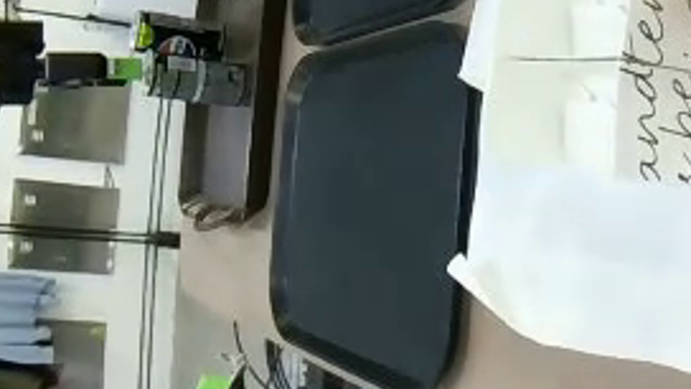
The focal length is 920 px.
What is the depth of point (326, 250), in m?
0.778
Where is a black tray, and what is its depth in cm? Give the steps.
Position in the image: (377, 176)
Endpoints: (360, 377), (384, 37)
Size in the image = sqrt((384 - 360)^2 + (377 - 37)^2) = 341 px
Physical size: about 27.0 cm
Distance from the camera = focal length * physical size / size in the image = 920 * 27.0 / 341 = 72.8 cm
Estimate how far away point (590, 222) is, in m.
0.470
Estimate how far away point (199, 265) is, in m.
1.103
